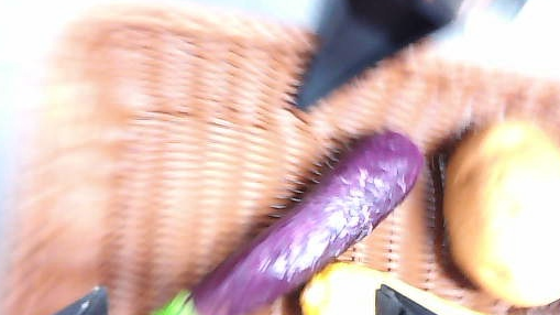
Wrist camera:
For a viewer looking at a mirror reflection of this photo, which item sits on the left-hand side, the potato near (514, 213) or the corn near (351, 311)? The potato
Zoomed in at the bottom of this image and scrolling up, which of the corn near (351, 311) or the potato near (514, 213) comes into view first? The corn
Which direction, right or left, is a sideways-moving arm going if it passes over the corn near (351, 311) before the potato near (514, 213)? Right
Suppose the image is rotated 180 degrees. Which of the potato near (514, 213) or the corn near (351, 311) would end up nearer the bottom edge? The potato
